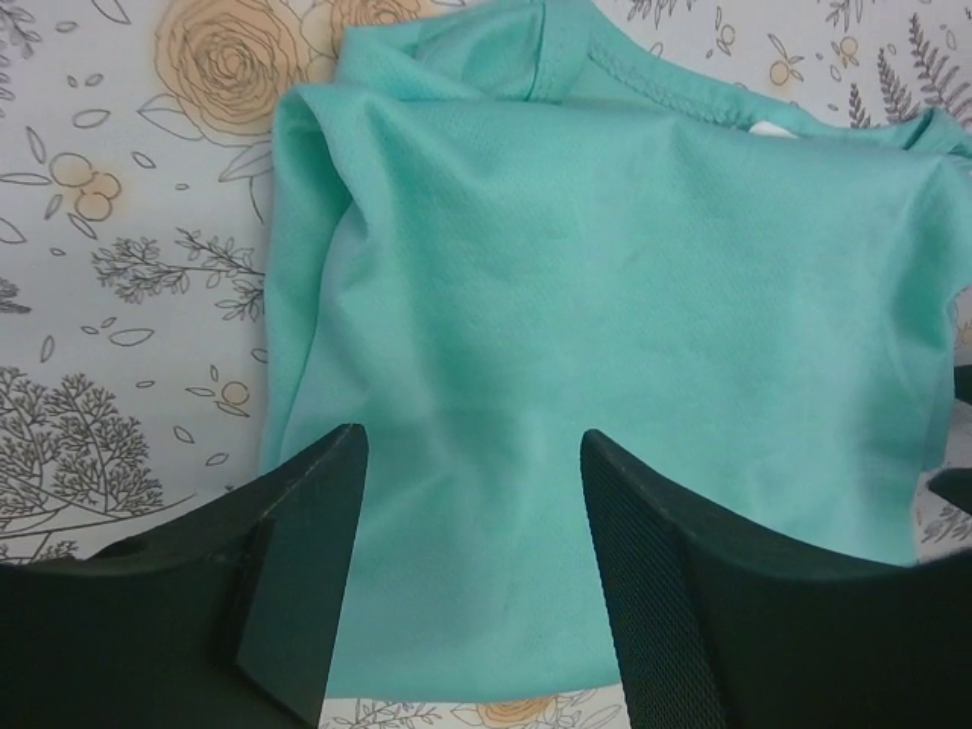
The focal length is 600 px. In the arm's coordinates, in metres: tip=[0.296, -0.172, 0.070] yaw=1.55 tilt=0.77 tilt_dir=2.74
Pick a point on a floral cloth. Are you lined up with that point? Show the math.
Floral cloth: at (137, 105)
Spot straight below the gripper: (440, 418)
Offset right in the picture ≈ -0.076 m
Offset up in the picture ≈ 0.084 m
Picture right, in the arm's axes = (cos(yaw), sin(yaw)) = (cos(1.55), sin(1.55)) = (0.021, 1.000)
Picture up, in the arm's axes = (-sin(yaw), cos(yaw)) = (-1.000, 0.021)
Move = offset right × picture right + offset up × picture up = -0.076 × (0.021, 1.000) + 0.084 × (-1.000, 0.021) = (-0.086, -0.074) m
Target = tip + move = (0.296, -0.172) + (-0.086, -0.074) = (0.210, -0.246) m
Length of the move = √((-0.086)² + (-0.074)²) = 0.113 m
Lined up (within 0.02 m)? 0.113 ≥ 0.02, so no
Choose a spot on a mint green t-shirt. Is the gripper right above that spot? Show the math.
Mint green t-shirt: at (541, 236)
Spot straight below the gripper: (440, 418)
Offset right in the picture ≈ 0.026 m
Offset up in the picture ≈ 0.052 m
Picture right, in the arm's axes = (cos(yaw), sin(yaw)) = (cos(1.55), sin(1.55)) = (0.021, 1.000)
Picture up, in the arm's axes = (-sin(yaw), cos(yaw)) = (-1.000, 0.021)
Move = offset right × picture right + offset up × picture up = 0.026 × (0.021, 1.000) + 0.052 × (-1.000, 0.021) = (-0.051, 0.027) m
Target = tip + move = (0.296, -0.172) + (-0.051, 0.027) = (0.245, -0.145) m
Length of the move = √((-0.051)² + 0.027²) = 0.058 m
Lined up (within 0.02 m)? 0.058 ≥ 0.02, so no
